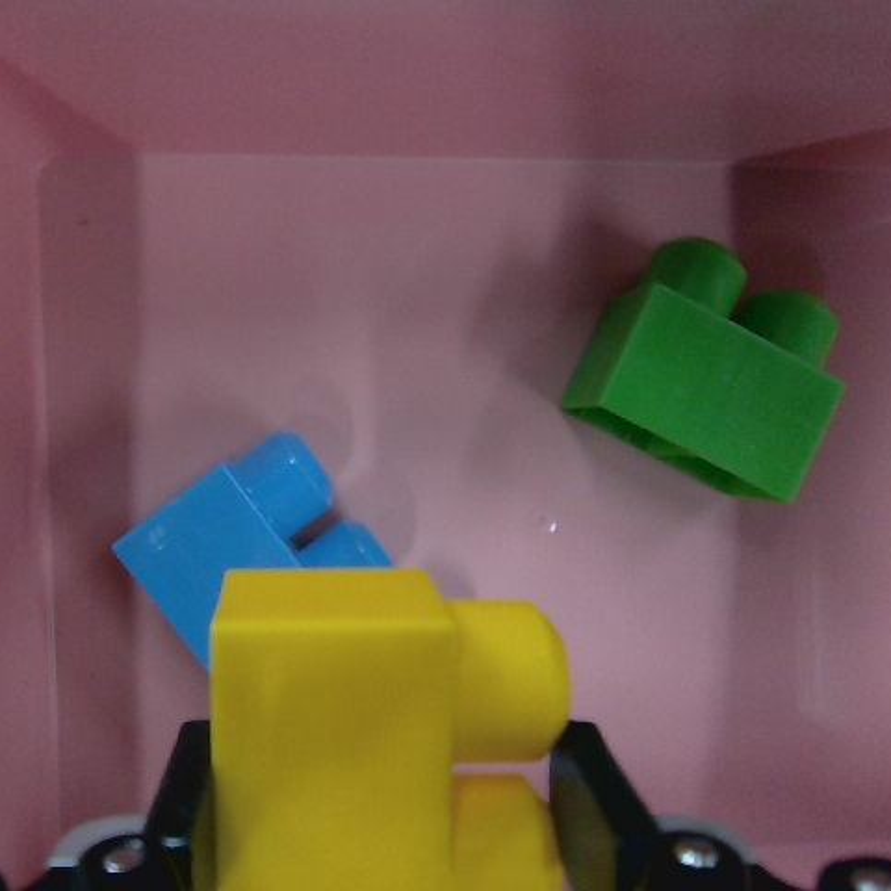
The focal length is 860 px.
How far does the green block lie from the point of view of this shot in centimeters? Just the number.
24.4
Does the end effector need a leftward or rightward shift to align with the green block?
right
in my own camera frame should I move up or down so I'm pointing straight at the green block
up
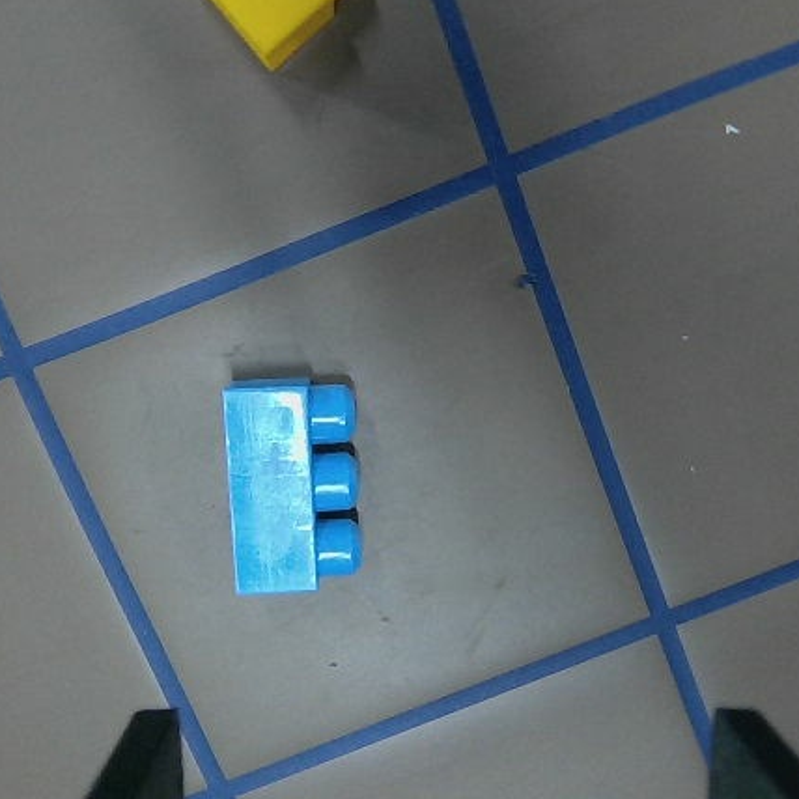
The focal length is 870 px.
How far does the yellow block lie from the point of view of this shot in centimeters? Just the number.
35.1
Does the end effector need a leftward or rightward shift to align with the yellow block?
left
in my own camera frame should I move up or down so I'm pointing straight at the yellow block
up
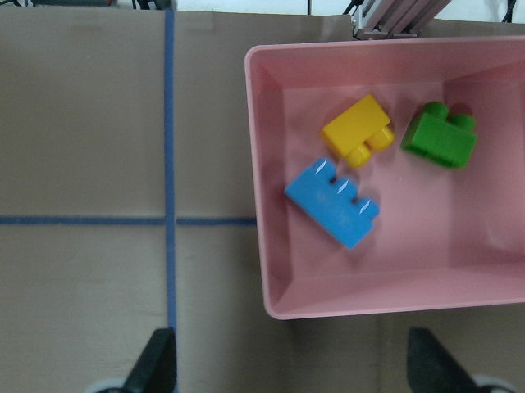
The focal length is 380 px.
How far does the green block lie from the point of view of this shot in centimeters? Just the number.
39.8
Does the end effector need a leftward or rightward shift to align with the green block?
right
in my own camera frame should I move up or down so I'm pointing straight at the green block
up
